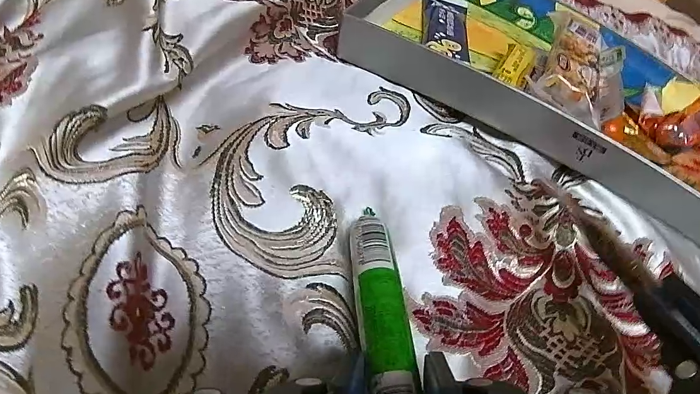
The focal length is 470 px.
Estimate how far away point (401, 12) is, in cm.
36.0
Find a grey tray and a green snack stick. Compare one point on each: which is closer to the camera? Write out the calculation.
Grey tray: at (517, 108), depth ≈ 27.6 cm
Green snack stick: at (385, 310), depth ≈ 15.2 cm
Depths: 15.2 < 27.6
Answer: green snack stick
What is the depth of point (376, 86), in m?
0.300
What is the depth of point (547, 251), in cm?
23.4
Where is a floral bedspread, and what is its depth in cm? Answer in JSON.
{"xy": [75, 127], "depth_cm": 15.5}
